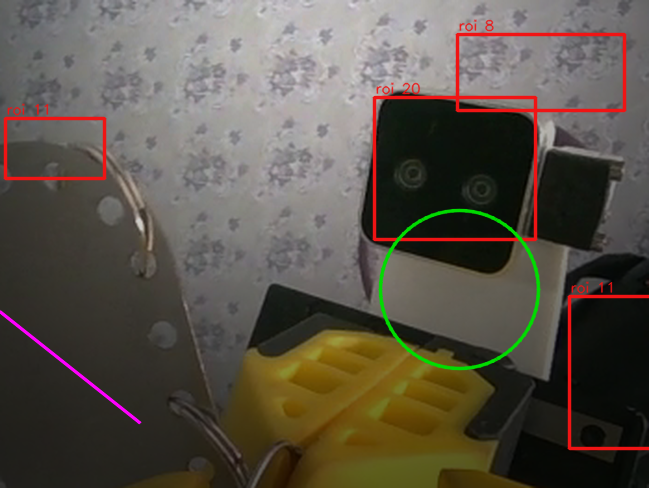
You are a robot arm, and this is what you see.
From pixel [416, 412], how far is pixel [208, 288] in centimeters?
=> Roughly 62.7 cm.
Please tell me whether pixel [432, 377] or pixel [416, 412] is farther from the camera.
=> Pixel [432, 377] sits farther back.
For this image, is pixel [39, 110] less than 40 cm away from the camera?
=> no
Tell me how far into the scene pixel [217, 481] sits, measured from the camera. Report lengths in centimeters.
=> Somewhere near 12.4 cm.
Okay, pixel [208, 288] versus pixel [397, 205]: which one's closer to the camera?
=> That's pixel [397, 205].
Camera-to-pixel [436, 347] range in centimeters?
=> Estimated at 16.7 cm.
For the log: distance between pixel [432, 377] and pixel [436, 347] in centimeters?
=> My estimate is 1.2 cm.
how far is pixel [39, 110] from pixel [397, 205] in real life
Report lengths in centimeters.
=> Estimated: 64.3 cm.
